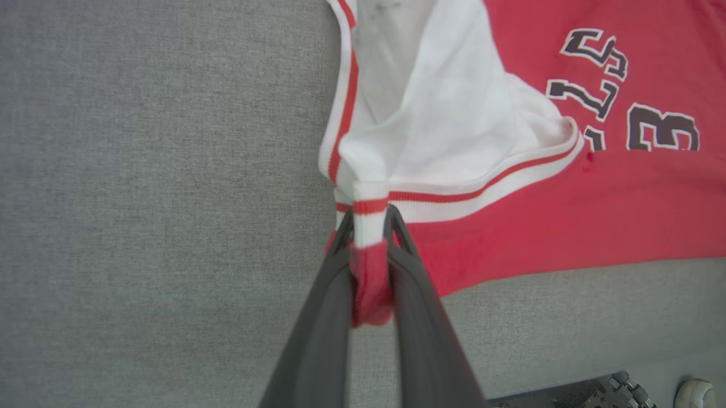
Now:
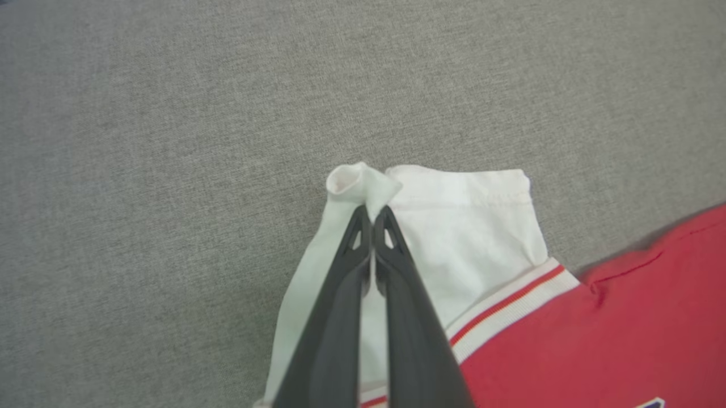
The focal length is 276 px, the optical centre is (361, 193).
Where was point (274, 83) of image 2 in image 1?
out of view
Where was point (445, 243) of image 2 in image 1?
out of view
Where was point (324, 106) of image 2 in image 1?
out of view
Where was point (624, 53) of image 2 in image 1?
out of view
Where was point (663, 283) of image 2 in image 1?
[640, 62]
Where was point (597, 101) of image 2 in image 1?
out of view
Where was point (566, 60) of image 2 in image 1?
out of view
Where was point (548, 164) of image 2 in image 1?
out of view
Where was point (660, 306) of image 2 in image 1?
[635, 79]
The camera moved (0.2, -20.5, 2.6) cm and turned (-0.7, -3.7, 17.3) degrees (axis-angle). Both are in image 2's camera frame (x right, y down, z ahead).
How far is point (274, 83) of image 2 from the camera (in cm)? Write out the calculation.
In image 1: out of view, so can't triangulate
Depth by eye ≈ 14.6 cm
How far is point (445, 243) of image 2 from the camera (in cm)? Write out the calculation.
In image 1: out of view, so can't triangulate
Depth by eye ≈ 13.8 cm
